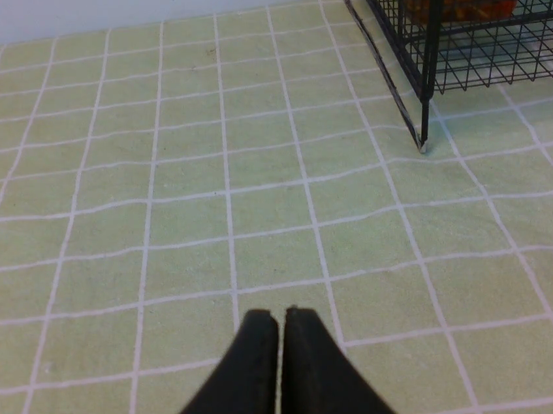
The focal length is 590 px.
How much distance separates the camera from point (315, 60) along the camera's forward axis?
0.46 m

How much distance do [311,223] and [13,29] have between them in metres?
0.37

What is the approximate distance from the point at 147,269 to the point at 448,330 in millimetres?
155

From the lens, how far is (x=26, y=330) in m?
0.29

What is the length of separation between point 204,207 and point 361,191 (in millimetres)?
93

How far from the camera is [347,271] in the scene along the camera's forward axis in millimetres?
300

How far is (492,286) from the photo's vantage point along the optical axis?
0.29 metres

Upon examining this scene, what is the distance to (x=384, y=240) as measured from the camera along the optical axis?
0.31 m

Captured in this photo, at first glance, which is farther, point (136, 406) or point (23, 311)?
point (23, 311)

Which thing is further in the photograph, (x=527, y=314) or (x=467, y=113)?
(x=467, y=113)

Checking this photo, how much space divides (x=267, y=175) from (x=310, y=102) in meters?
0.08

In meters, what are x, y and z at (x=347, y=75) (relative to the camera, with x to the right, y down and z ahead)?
(0.053, -0.099, 0.442)

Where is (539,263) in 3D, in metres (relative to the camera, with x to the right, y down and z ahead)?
(0.130, 0.028, 0.294)

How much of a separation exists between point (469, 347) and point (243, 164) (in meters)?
0.18

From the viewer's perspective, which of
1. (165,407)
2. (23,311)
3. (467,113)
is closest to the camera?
(165,407)

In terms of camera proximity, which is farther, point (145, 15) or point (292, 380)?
point (145, 15)

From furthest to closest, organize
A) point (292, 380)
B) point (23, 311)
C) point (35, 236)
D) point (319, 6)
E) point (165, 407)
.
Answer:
point (319, 6)
point (35, 236)
point (23, 311)
point (165, 407)
point (292, 380)

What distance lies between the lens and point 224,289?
0.30m

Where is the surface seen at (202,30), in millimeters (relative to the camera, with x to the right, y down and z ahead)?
(-65, -155, 517)

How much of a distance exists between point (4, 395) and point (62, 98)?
10.24 inches

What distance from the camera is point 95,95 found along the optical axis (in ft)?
1.49

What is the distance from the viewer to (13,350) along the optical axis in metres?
0.28

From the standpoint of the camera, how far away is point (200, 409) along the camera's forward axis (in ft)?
0.26
